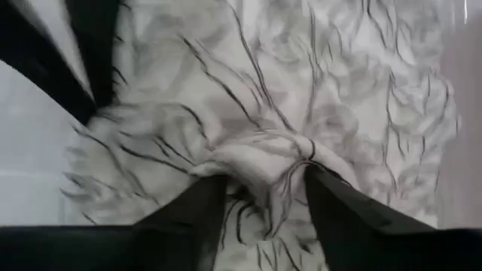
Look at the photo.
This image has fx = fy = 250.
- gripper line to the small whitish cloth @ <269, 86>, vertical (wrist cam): Up: 2.9 centimeters
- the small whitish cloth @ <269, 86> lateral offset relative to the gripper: Right: 0.8 centimeters
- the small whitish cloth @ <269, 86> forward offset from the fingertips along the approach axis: 7.0 centimeters
